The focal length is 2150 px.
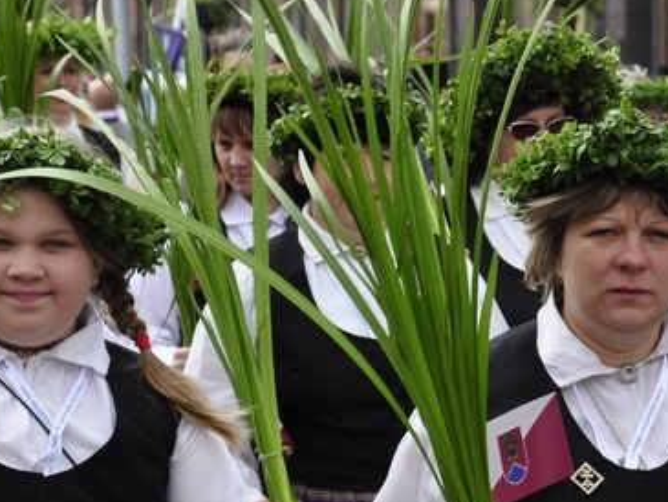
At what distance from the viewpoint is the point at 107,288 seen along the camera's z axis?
339cm

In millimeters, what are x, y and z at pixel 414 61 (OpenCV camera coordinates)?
(131, -309, 3515)

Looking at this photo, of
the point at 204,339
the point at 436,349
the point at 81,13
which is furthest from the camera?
the point at 81,13

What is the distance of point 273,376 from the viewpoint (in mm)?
4332

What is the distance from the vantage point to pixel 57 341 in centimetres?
320

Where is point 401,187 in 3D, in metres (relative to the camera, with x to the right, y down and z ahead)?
(0.10, -0.09, 3.05)

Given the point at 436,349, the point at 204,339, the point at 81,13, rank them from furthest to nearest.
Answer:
the point at 81,13
the point at 204,339
the point at 436,349

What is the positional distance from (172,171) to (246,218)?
2.08m

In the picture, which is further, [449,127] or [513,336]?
[449,127]

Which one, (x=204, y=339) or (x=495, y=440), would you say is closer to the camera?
(x=495, y=440)

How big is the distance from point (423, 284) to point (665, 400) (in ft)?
1.41

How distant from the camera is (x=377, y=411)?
14.9ft

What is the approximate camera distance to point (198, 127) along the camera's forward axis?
384 cm

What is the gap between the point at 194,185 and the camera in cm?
385

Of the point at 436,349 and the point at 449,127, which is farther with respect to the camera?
the point at 449,127

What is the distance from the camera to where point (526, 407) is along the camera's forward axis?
125 inches

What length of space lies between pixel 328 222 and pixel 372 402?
160cm

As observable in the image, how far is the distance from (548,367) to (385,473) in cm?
135

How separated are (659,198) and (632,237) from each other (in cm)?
9

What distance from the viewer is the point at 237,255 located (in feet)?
9.43

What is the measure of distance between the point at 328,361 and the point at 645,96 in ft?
16.3

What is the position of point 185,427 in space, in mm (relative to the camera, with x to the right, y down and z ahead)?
(-219, 261, 3190)

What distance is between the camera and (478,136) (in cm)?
513
